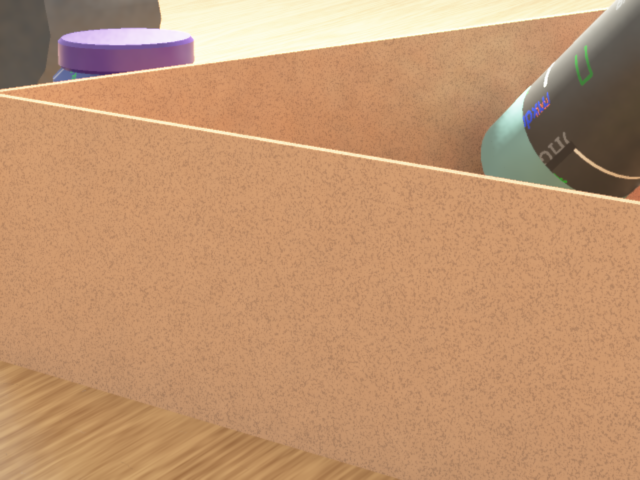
camera to the spot at (340, 258) distance pls
In mm, please. Answer in a sentence.
=> The image puts the spot at (340, 258) at a depth of 887 millimeters.
How far from the camera would you say the spot at (224, 157) is? In mm, please. Answer in a sentence.
=> Seen from the camera, the spot at (224, 157) lies at a depth of 925 millimeters.
between the spot at (206, 23) and the spot at (55, 94) which is further from camera
Answer in a sentence.
=> Measured from the camera, the farther of the spot at (206, 23) and the spot at (55, 94) is the spot at (206, 23).
I want to know how far the spot at (376, 78) is from the camera. In mm, please. Answer in a sentence.
=> From where the picture was taken, the spot at (376, 78) is about 1204 millimeters away.
Compute the depth of the spot at (426, 50) in camera coordinates. In mm, please. Answer in a sentence.
=> Along the camera's viewing axis, the spot at (426, 50) is 1228 millimeters out.
Find the distance between the spot at (291, 276) and the camera. In mm, please. Answer in a sentence.
=> From the viewpoint of this photo, the spot at (291, 276) is 907 millimeters away.
